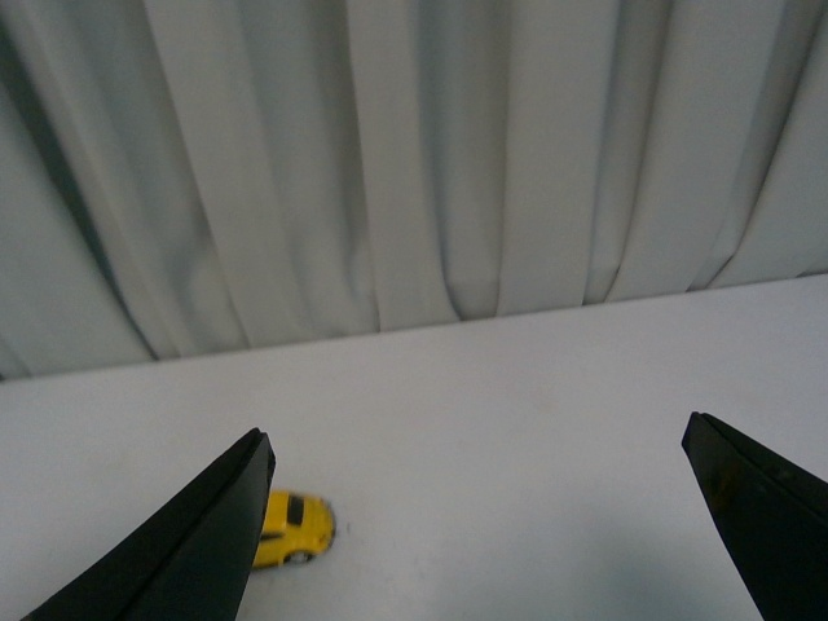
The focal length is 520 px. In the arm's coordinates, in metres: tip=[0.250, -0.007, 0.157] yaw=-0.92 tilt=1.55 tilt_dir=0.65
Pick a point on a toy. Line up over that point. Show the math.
Toy: pixel (300, 524)
Going straight down, the gripper lands: below the picture
Gap right in the picture ≈ -0.104 m
Gap up in the picture ≈ 0.148 m
Picture right, in the arm's axes = (cos(yaw), sin(yaw)) = (cos(-0.92), sin(-0.92)) = (0.606, -0.796)
Picture up, in the arm's axes = (-sin(yaw), cos(yaw)) = (0.796, 0.606)
Move = gap right × picture right + gap up × picture up = -0.104 × (0.606, -0.796) + 0.148 × (0.796, 0.606) = (0.055, 0.172) m
Goal = tip + move = (0.250, -0.007) + (0.055, 0.172) = (0.305, 0.165) m
Length of the move = √(0.055² + 0.172²) = 0.181 m
Lined up before the move (within 0.02 m)? 0.181 ≥ 0.02, so no
